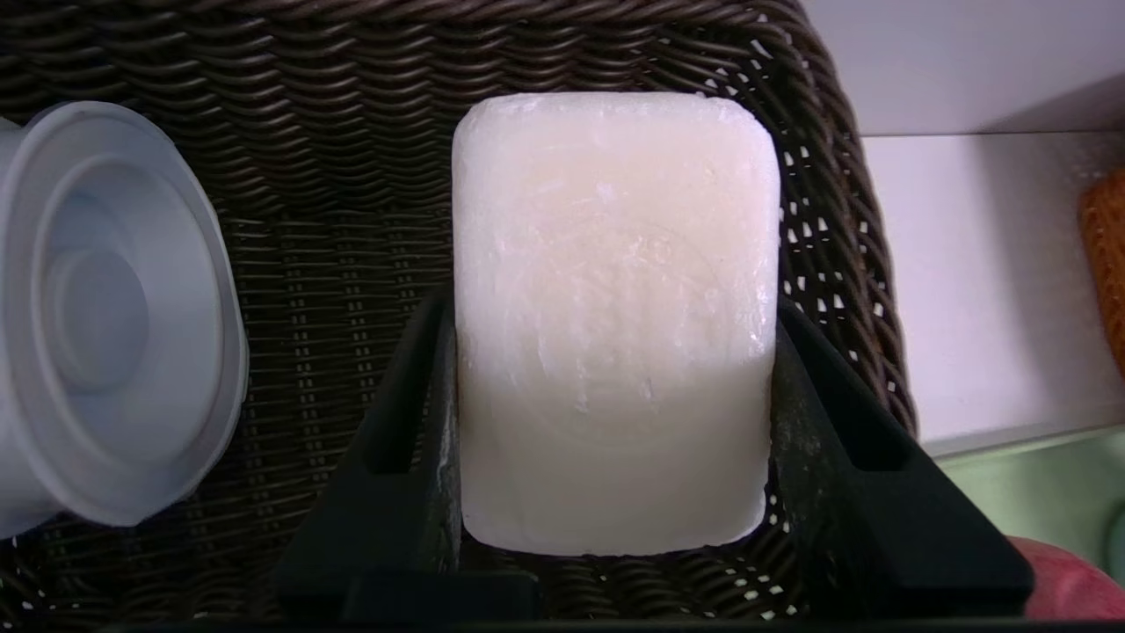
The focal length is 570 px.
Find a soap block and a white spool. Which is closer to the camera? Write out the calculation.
Soap block: at (615, 325), depth: about 10.6 cm
White spool: at (105, 316), depth: about 15.0 cm
Comparison: 10.6 < 15.0
Closer to the camera: soap block
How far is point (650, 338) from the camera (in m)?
0.11
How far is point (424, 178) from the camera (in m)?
0.22
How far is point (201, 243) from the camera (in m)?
0.18
